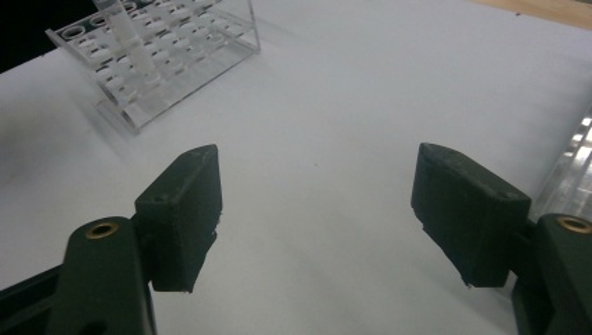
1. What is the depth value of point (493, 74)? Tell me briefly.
Roughly 26.4 cm from the viewpoint.
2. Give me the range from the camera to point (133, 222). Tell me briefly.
I'd say 7.0 cm.
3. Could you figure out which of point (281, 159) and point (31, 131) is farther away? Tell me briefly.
I'd go with point (31, 131).
